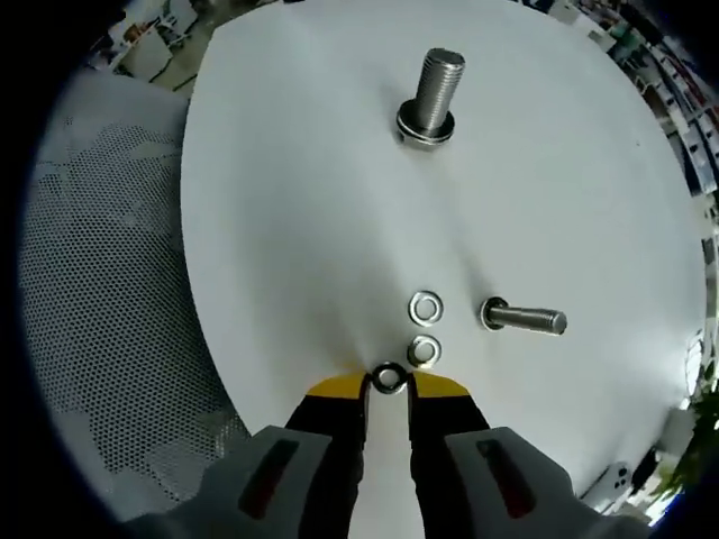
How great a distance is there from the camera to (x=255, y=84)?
0.465 ft

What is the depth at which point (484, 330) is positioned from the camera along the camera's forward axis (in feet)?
0.409

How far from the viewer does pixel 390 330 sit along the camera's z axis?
123 millimetres

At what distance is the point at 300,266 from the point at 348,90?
0.136 metres

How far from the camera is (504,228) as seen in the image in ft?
0.430

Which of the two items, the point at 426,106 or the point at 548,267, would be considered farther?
the point at 548,267

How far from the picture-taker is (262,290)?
4.86 inches

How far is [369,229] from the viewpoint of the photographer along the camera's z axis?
129mm

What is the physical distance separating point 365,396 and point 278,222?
103mm

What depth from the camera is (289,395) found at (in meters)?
0.117

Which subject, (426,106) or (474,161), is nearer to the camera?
(426,106)

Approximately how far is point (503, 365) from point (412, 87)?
20.7 centimetres

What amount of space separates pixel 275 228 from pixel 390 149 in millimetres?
84

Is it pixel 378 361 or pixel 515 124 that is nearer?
pixel 378 361

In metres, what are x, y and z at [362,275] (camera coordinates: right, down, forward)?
(-0.008, 0.003, 0.126)

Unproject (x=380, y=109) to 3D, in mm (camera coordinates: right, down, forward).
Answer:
(2, -112, 139)

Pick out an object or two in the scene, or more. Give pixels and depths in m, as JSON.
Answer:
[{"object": "desk", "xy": [292, 202], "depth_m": 0.129}]

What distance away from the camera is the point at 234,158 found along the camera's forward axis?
0.434 feet
